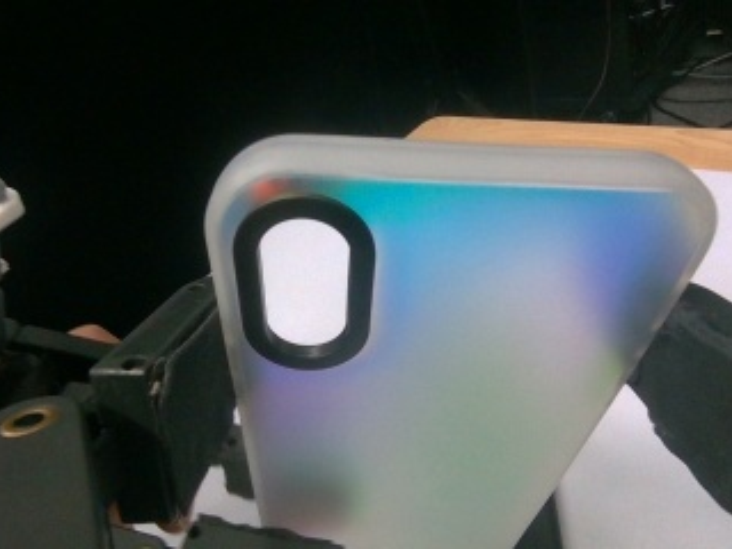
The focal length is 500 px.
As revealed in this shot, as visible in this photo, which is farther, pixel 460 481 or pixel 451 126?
pixel 451 126

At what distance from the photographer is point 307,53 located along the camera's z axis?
1250 millimetres

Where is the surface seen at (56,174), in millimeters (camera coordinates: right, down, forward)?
(-534, -172, 874)

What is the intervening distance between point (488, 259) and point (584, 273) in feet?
0.045

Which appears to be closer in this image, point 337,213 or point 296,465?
point 337,213

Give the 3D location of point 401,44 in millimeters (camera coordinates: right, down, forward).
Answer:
(105, -672, 1444)

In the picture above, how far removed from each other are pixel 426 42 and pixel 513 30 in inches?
9.66

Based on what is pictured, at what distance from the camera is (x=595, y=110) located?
58.80 inches

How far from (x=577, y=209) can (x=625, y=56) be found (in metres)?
1.616

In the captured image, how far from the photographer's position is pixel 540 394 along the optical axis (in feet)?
0.270

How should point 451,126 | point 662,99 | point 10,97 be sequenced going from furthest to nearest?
point 662,99, point 10,97, point 451,126

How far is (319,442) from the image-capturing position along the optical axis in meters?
0.090

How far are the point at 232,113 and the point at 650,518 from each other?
1.095 m

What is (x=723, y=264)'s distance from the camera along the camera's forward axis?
0.990 ft

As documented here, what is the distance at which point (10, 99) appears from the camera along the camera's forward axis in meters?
0.809

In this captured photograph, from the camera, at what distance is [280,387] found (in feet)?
0.264

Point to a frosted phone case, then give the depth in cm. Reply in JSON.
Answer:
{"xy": [451, 344], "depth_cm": 7.5}

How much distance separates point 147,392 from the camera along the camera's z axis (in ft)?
0.215
